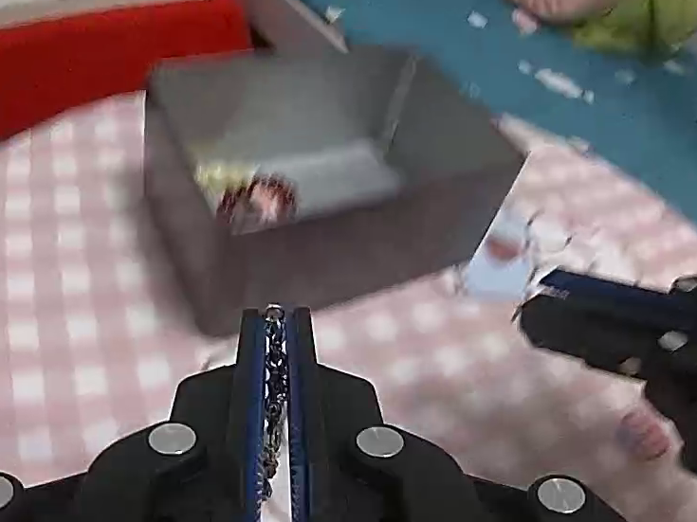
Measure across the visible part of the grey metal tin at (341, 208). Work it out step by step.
True span ≈ 11.6 cm
Opposite edges: (299, 56), (366, 297)
Span in pixels = √((366 - 299)² + (297 - 56)²) = 250 px
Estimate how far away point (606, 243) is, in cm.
31.3
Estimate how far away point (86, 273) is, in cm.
24.3
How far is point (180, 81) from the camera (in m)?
0.250
